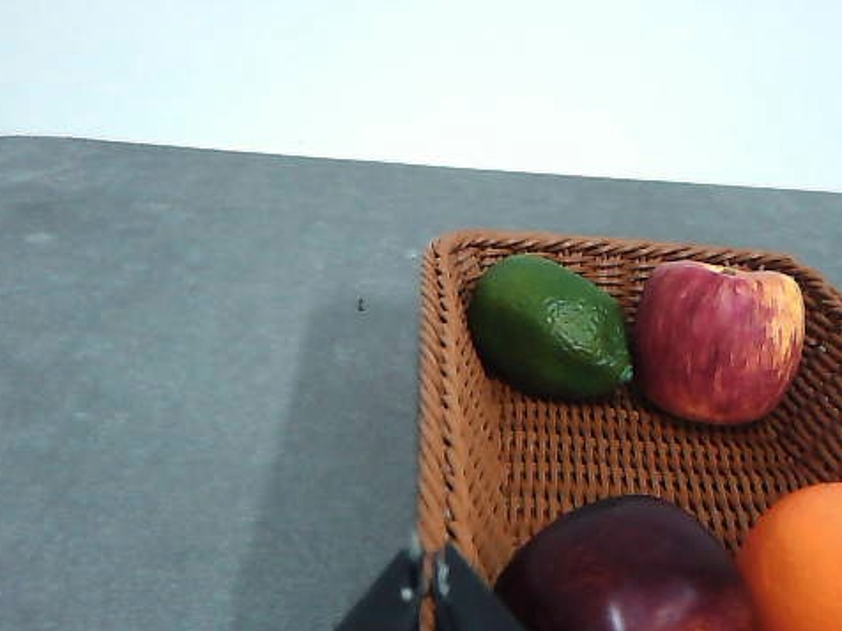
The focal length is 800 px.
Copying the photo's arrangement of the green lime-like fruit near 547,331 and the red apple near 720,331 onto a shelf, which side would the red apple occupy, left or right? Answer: right
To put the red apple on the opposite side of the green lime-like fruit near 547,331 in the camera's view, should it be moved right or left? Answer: left
